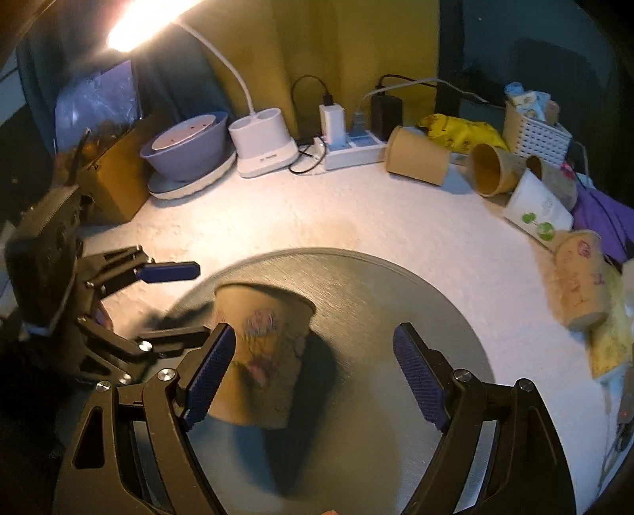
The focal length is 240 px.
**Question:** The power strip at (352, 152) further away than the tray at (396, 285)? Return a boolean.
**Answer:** true

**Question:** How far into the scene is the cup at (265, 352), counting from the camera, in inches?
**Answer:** 4.9 inches

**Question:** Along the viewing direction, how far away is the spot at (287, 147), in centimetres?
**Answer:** 36.7 centimetres

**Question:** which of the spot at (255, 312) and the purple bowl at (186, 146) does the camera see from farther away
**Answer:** the purple bowl at (186, 146)

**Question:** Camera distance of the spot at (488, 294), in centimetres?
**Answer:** 18.2 centimetres

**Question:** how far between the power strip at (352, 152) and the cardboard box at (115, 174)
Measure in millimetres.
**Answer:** 382 millimetres

